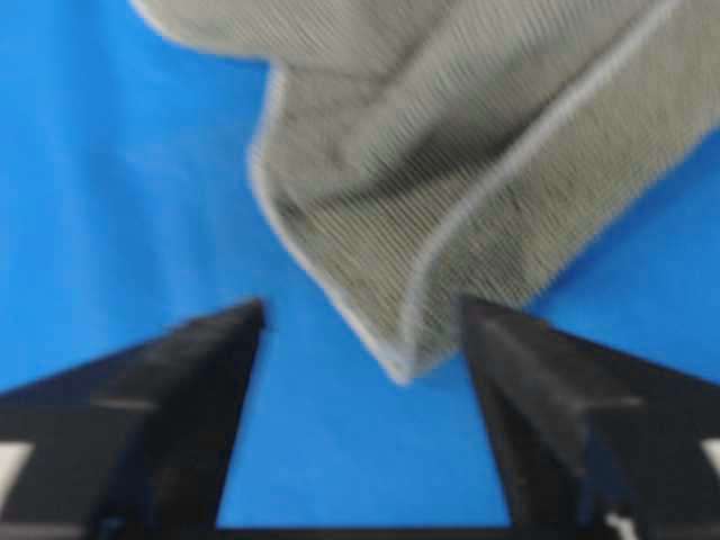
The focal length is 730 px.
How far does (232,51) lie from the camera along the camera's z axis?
0.25m

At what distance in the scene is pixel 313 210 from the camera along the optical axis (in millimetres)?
235

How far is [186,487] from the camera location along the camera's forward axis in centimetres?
11.8

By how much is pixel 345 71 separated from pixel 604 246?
10.0cm

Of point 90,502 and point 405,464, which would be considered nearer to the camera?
point 90,502

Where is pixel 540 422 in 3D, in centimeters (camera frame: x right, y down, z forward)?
(2.8, 2.1, 10.9)

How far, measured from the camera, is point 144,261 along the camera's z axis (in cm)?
24.7

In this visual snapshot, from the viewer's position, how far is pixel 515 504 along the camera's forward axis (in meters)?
0.12

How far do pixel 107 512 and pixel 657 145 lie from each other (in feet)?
0.65

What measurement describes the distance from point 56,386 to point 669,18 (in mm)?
211

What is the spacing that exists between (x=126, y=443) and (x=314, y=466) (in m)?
0.15

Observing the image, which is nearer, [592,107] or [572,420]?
[572,420]

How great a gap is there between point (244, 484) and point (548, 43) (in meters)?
0.17

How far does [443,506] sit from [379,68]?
0.464ft

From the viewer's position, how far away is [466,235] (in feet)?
0.74

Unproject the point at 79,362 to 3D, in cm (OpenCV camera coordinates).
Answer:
(-9.2, 2.8, 24.4)

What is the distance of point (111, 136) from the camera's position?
0.836 feet

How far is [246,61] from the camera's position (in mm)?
250

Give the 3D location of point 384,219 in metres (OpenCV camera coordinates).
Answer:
(0.009, -0.019, 0.232)

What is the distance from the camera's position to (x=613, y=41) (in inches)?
8.94

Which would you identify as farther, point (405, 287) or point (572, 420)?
point (405, 287)
